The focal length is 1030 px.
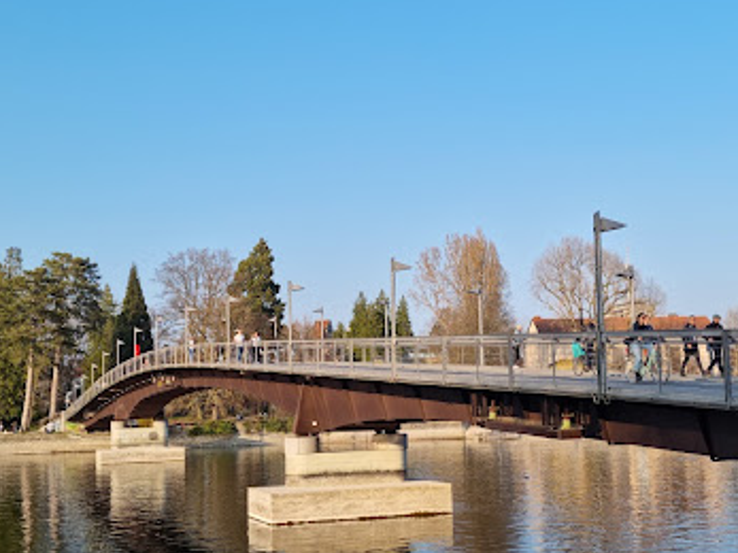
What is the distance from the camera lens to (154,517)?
5004 centimetres

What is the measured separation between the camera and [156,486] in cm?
6739

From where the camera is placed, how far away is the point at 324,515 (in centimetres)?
4509

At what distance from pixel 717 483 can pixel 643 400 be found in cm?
3917

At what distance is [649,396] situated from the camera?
70.2ft

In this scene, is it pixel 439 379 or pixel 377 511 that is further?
pixel 377 511

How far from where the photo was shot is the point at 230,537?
4257 centimetres

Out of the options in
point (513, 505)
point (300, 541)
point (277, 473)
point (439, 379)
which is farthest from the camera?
point (277, 473)

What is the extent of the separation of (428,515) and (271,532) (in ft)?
24.1

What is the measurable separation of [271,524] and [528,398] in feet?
67.8

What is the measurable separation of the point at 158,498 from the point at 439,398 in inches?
1190

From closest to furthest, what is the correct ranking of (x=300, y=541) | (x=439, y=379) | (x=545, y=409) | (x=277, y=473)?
(x=545, y=409)
(x=439, y=379)
(x=300, y=541)
(x=277, y=473)

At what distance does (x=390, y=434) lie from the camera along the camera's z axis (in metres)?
51.5

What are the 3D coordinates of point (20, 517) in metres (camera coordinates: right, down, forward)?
(-16.89, 11.78, 50.84)

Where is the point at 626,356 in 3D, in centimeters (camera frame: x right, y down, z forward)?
(758, 236, 3000)

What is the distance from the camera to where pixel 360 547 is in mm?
38084

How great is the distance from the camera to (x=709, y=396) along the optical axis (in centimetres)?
2083

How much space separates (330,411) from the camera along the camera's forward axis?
46.0 meters

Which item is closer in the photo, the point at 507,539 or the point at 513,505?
the point at 507,539

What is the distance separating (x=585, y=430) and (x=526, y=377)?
187 inches

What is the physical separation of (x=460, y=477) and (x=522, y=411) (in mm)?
38616

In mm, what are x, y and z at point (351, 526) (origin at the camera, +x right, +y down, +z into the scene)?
(-719, 10781, 44188)

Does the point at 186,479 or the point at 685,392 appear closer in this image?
the point at 685,392
